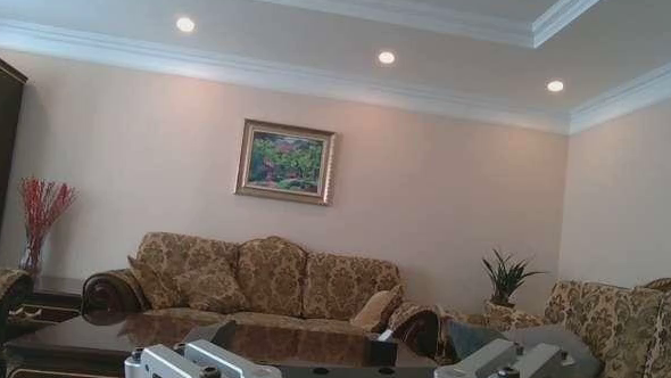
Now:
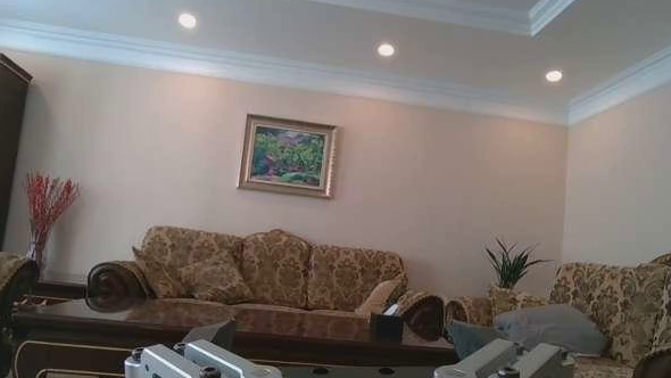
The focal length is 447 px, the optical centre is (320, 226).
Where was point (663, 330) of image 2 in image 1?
[656, 359]
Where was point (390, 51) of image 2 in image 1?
[391, 59]
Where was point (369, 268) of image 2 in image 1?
[365, 277]
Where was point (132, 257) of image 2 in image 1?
[127, 266]
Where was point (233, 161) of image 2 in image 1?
[231, 166]
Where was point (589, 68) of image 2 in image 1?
[591, 80]
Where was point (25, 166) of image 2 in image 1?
[20, 170]
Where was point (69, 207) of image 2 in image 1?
[65, 212]
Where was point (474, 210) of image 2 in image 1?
[472, 219]
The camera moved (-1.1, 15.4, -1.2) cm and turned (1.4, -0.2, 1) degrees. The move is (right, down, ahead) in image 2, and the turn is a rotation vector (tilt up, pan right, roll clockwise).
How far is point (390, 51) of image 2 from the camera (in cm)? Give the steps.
In image 1: (391, 59)
Lens distortion: small
Without the rotation = (391, 59) rotated by (-1.4, 0.2, -1) degrees = (389, 70)
Shift in y = 70 - 51 = 19 px
Pixels from centre = 70 - 226 = -156 px
Depth = (focal length · move down - pixels from centre · move ahead) / shift = (447 · 15.4 - (-156) · (-1.2)) / 19 = (6883.8 - 187.2) / 19 = 6696.6 / 19 = 352.5 cm
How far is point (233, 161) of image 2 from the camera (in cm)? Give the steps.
In image 1: (231, 166)
Lens distortion: small
Without the rotation = (231, 166) rotated by (-1.4, 0.2, -1) degrees = (232, 179)
Shift in y = 179 - 161 = 18 px
Pixels from centre = 179 - 226 = -47 px
Depth = (focal length · move down - pixels from centre · move ahead) / shift = (447 · 15.4 - (-47) · (-1.2)) / 18 = (6883.8 - 56.4) / 18 = 6827.4 / 18 = 379.3 cm
